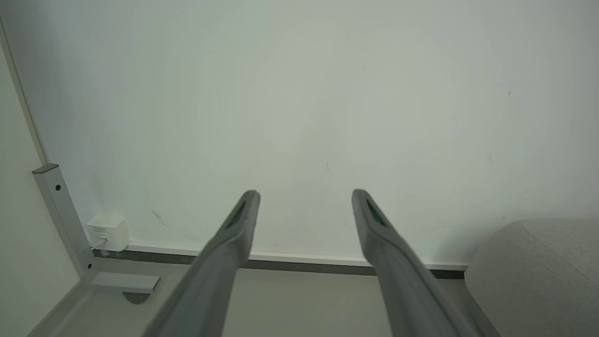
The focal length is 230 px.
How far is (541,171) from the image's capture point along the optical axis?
61.0cm

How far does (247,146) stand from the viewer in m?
0.579

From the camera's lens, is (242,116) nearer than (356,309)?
Yes

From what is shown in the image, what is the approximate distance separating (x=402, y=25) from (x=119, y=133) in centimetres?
71.1

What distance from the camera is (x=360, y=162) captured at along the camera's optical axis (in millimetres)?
599

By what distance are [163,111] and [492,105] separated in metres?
0.793

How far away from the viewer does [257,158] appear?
593 mm

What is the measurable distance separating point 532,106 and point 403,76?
0.345 m

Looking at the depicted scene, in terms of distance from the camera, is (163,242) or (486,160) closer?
(486,160)

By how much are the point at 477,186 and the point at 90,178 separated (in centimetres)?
108.6

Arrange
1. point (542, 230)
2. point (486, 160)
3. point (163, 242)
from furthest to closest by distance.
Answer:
point (163, 242) > point (486, 160) > point (542, 230)

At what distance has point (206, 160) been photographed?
0.595 meters

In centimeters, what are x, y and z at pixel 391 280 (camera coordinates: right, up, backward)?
(2.8, -3.1, -6.9)

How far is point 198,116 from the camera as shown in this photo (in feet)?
1.796

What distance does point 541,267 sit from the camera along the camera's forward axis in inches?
17.21

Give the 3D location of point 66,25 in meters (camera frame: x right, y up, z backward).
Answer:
(-0.512, 0.336, -0.462)

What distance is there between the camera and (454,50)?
0.489 meters

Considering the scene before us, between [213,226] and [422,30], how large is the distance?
722 millimetres

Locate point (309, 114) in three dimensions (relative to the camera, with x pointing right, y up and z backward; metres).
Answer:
(0.022, 0.152, -0.546)

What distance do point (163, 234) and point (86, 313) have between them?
0.856 ft

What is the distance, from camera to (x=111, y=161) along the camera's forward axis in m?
0.594

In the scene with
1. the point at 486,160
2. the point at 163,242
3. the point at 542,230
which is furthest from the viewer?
the point at 163,242

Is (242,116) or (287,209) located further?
(287,209)
